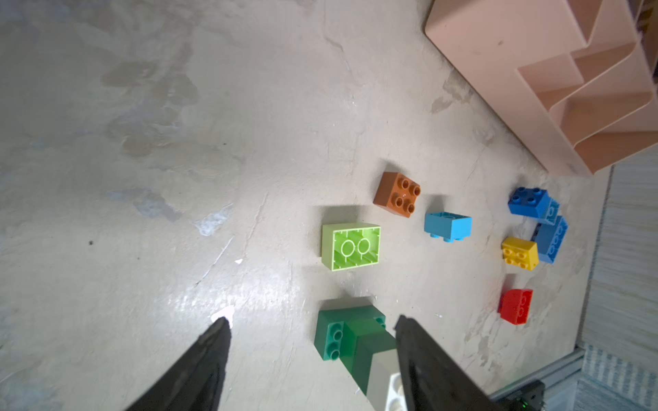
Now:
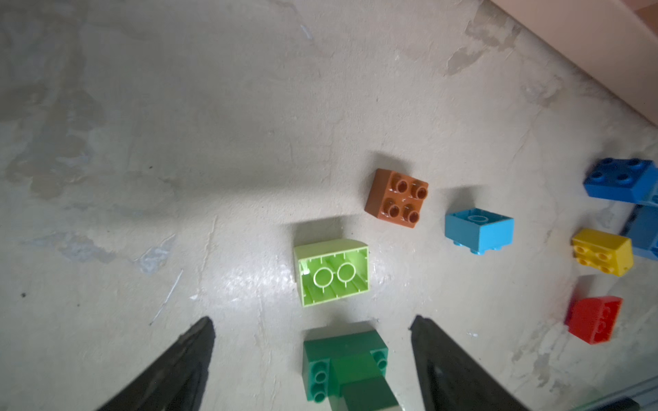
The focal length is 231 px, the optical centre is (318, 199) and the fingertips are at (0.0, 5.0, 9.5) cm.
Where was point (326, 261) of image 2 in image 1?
[351, 235]
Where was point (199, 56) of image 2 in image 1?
[274, 67]
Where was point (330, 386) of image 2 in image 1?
[343, 346]
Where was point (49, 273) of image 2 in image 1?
[120, 225]
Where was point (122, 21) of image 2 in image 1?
[225, 30]
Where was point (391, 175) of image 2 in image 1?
[398, 175]
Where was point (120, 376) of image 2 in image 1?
[160, 334]
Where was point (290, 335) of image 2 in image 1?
[309, 304]
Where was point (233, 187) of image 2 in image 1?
[284, 170]
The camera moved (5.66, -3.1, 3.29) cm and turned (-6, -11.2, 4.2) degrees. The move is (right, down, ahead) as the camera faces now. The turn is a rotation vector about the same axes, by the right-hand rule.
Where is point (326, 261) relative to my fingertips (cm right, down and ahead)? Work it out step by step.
Same point in image 1: (351, 235)
Lens distortion: small
With the camera's turn undone = (351, 235) rotated by (6, 11.2, -4.2) degrees = (400, 207)
Parallax in x = 400 - 326 = 74 px
Pixels from centre = 400 - 318 = 82 px
Depth = (focal length * move right - pixels from centre * move ahead) / parallax = (231 * 5.66 - 82 * 3.29) / 74 = (1307.46 - 269.78) / 74 = 1037.68 / 74 = 14.0 cm
Right of the camera: about 0.5 cm
Down from the camera: about 3.5 cm
Offset = (right, down, depth) - fingertips = (0.5, 3.5, 14.0) - (0.0, 5.0, 9.5) = (0.5, -1.5, 4.5) cm
Is that point where the fingertips would close? no
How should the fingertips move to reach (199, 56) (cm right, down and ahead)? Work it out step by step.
Same point in image 1: (274, 67)
Lens distortion: small
With the camera's turn undone = (274, 67) rotated by (6, 11.2, -4.2) degrees = (307, 38)
Parallax in x = 307 - 199 = 108 px
Pixels from centre = 307 - 318 = -11 px
Depth = (focal length * move right - pixels from centre * move ahead) / parallax = (231 * 5.66 - (-11) * 3.29) / 108 = (1307.46 - (-36.19)) / 108 = 1343.65 / 108 = 12.4 cm
Right of the camera: about -6.3 cm
Down from the camera: about -7.2 cm
Offset = (right, down, depth) - fingertips = (-6.3, -7.2, 12.4) - (0.0, 5.0, 9.5) = (-6.3, -12.2, 2.9) cm
Is that point where the fingertips would close? no
